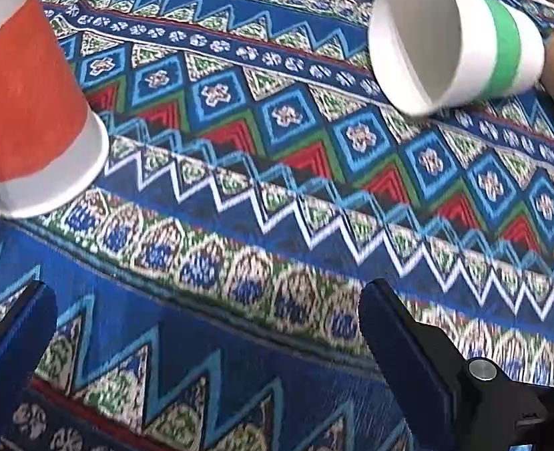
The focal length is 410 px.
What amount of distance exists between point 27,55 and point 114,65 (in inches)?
4.08

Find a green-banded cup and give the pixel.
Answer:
(454, 39)

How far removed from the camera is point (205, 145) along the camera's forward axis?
0.588 ft

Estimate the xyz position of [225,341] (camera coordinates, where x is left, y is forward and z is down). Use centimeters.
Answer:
(1.6, 13.5, 4.0)

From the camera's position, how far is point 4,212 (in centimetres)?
14.4

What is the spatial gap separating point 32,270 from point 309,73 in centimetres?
16.9

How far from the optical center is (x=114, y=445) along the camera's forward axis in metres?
0.11

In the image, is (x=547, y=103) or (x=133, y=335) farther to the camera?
(x=547, y=103)

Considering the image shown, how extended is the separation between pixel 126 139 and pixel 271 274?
92mm

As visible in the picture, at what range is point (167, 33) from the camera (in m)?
0.22

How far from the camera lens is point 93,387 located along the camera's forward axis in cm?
12.0

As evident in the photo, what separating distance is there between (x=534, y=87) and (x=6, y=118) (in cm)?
30.9

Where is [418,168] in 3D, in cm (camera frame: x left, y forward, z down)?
(-6.7, 18.5, -2.5)

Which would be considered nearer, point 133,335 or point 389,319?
point 389,319

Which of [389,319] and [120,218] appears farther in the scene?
[120,218]

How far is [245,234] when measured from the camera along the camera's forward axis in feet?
0.51

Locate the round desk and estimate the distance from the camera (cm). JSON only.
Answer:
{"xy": [270, 196], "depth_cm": 16.7}

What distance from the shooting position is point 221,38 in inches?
8.86

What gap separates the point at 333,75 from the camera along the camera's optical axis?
0.702ft
